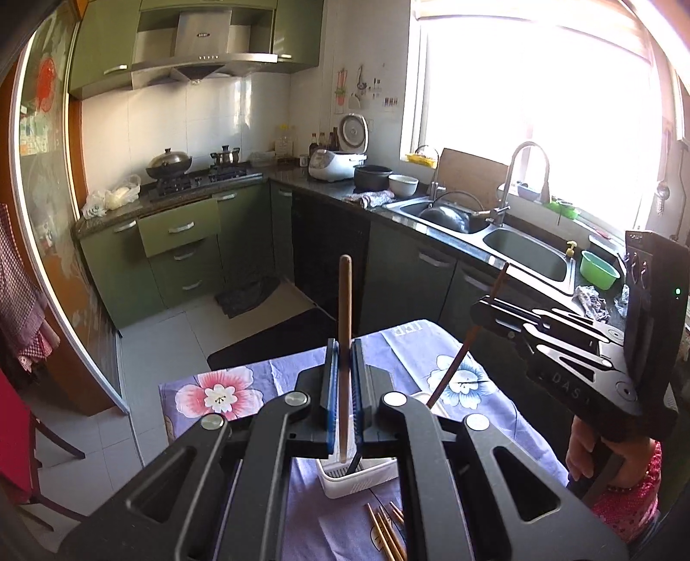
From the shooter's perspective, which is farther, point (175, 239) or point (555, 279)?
point (175, 239)

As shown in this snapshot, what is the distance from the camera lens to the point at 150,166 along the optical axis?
3.857ft

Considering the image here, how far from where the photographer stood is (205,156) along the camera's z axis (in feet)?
5.431

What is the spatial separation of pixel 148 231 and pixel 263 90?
57.82 inches

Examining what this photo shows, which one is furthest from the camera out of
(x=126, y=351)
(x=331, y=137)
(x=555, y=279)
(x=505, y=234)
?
(x=331, y=137)

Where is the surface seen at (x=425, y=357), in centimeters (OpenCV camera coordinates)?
(17.0, 15.5, 51.3)

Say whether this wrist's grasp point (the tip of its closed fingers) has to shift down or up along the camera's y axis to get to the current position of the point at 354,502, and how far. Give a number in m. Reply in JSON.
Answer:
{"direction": "down", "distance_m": 0.270}

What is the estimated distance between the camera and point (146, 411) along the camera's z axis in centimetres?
94.3

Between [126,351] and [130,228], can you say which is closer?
[130,228]

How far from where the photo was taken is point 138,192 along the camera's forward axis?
123.8 cm

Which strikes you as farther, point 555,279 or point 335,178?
point 335,178

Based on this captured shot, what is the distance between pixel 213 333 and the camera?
4.814 ft

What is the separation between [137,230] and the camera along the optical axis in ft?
3.654

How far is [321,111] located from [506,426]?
2.088 meters

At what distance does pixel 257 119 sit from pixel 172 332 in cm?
173.8

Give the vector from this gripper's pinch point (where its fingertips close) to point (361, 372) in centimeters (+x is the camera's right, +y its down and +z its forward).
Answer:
(0.7, -0.1, -3.5)

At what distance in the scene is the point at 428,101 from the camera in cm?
126.7

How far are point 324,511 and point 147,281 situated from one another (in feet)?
5.188

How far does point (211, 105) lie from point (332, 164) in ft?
3.840

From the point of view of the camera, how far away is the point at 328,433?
0.230 ft

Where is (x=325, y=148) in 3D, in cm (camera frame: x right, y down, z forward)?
(-11.6, -90.8, 163.8)

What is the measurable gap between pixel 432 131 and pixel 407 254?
93.5 centimetres

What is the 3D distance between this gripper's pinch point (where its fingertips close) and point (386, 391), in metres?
0.046

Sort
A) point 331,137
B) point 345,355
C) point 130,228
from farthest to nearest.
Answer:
point 331,137 → point 130,228 → point 345,355

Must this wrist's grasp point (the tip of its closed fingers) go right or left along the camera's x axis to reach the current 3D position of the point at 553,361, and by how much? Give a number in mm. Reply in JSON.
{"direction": "right", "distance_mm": 105}

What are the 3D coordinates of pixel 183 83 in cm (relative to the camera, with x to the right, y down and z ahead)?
(-114.0, -142.7, 123.4)

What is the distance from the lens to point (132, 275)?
1.198 metres
